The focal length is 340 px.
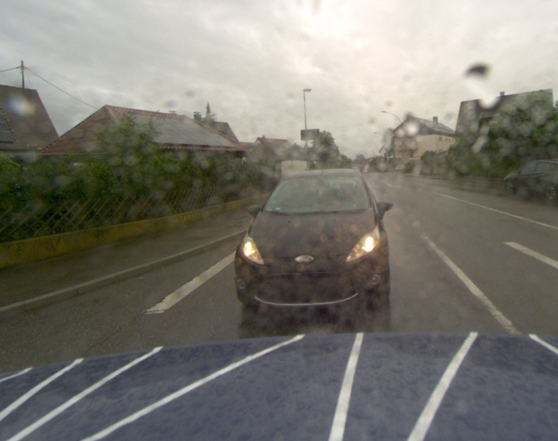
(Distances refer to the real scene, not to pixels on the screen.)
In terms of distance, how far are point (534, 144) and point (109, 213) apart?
2085cm

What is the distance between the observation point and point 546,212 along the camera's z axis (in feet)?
28.1

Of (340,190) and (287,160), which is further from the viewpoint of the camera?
(287,160)

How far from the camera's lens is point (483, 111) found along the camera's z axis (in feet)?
108

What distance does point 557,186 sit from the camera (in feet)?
30.8

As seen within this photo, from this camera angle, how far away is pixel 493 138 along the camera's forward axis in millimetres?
19530

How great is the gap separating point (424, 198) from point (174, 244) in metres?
10.3

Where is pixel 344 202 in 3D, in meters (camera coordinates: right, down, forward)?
(1.01, -0.27, 5.02)

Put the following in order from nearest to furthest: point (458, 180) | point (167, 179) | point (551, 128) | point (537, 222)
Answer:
1. point (537, 222)
2. point (167, 179)
3. point (551, 128)
4. point (458, 180)

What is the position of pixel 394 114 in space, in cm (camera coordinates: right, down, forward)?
(1804, -1638, 4824)

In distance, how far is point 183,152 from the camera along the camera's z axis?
17958 millimetres

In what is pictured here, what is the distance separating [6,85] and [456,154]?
35.2 meters

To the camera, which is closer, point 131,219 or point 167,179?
point 131,219

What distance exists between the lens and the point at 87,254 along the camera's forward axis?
7.69m

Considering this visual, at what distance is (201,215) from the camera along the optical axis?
10.3 m

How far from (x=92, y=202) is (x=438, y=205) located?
1011 cm

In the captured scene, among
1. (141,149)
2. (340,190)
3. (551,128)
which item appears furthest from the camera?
(551,128)

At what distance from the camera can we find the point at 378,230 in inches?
161

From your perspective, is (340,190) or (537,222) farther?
(537,222)

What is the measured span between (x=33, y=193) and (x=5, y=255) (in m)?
1.07

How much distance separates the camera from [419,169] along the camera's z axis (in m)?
47.8

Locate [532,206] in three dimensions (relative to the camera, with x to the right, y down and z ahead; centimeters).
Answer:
(847, -32, 971)

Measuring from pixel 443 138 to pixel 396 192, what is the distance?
181 feet
